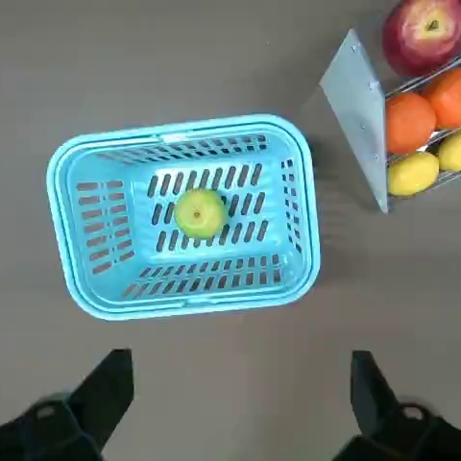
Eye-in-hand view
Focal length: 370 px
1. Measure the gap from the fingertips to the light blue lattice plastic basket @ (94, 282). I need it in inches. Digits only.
15.9
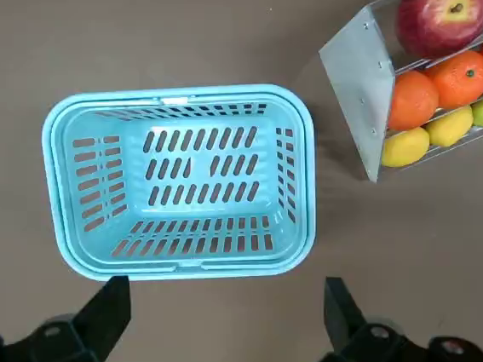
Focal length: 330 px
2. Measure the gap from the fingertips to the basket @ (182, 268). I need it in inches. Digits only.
11.0
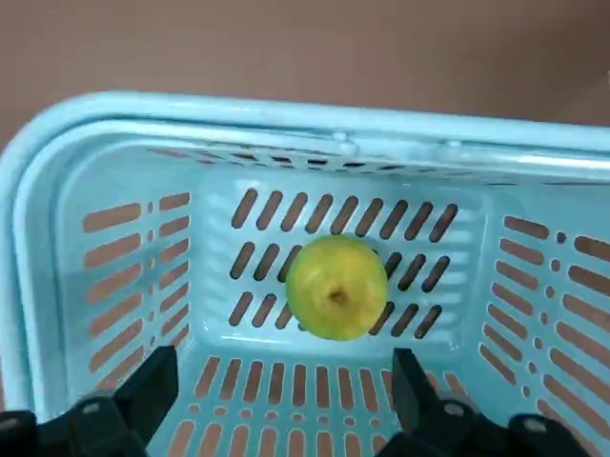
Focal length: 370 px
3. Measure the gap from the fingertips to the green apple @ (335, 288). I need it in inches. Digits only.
4.6
